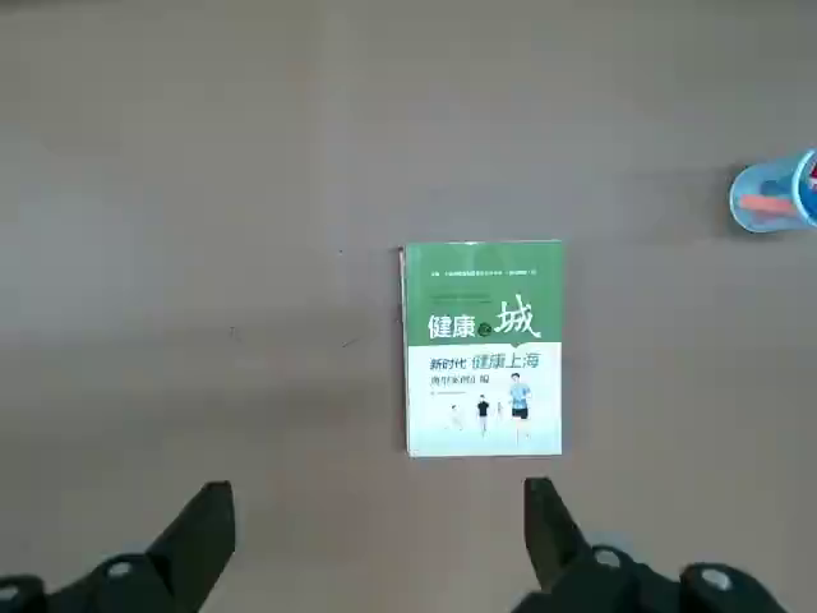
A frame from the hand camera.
Width-wise, the book comes in at 17 cm.
The range from the camera to the book is 55 cm.
